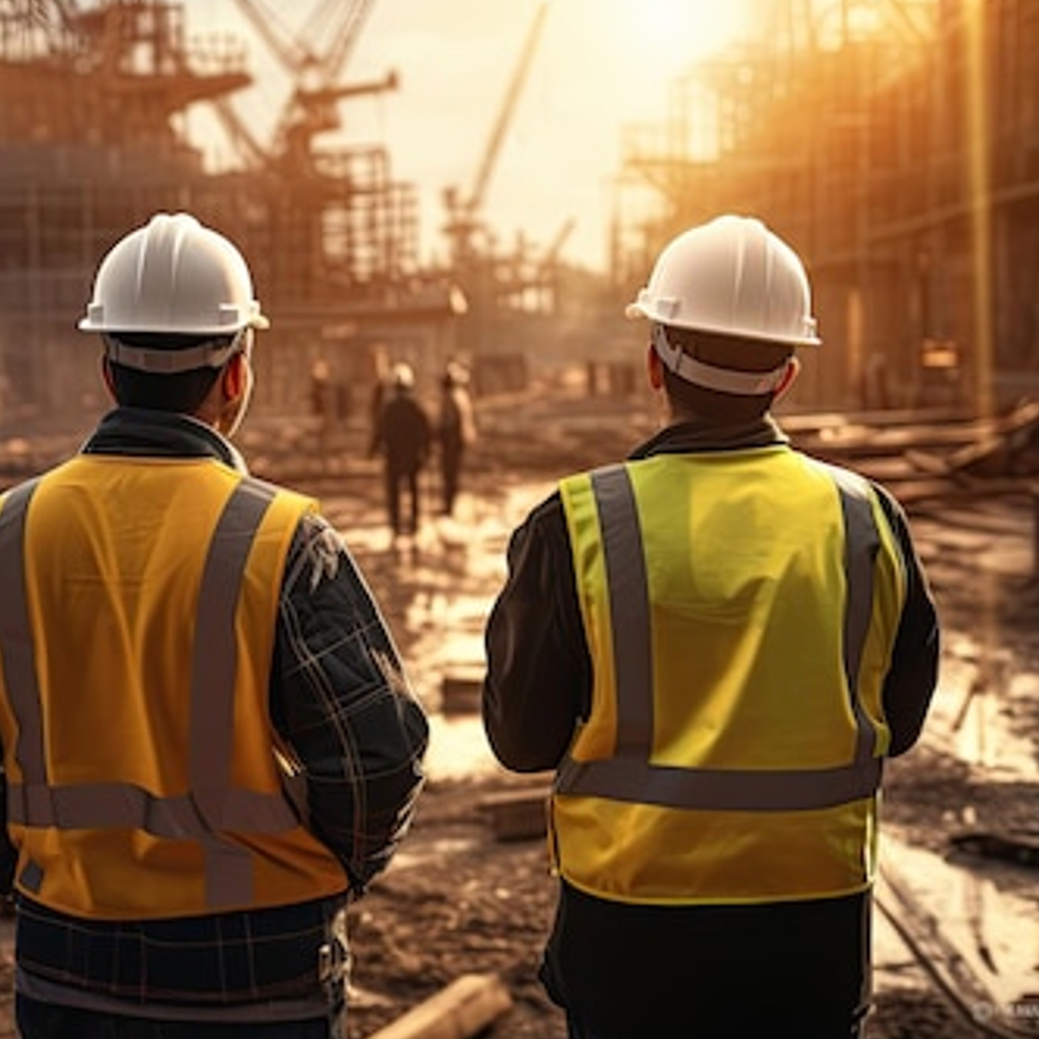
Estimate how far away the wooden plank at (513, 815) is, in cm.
669.1
